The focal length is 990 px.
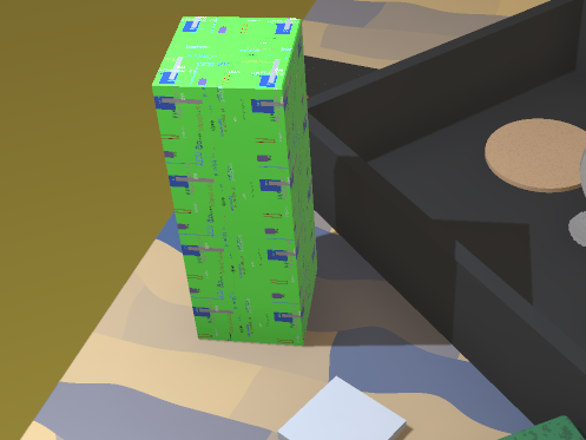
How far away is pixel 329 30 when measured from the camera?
37.79 inches

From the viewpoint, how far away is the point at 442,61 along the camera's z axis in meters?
0.78

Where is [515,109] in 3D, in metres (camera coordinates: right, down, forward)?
(0.188, -0.094, 0.837)

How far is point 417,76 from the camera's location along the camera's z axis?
0.78m

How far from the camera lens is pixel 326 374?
636 millimetres

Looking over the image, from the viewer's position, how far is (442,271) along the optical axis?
0.62 m

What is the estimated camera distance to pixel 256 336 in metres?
0.66

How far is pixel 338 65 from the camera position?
2.939ft

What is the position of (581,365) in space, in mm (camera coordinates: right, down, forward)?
(155, 78, 533)

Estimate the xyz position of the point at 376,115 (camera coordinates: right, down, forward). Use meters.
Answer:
(0.065, -0.082, 0.774)

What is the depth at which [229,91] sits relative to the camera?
0.53 m

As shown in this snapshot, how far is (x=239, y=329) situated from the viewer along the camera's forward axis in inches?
25.73
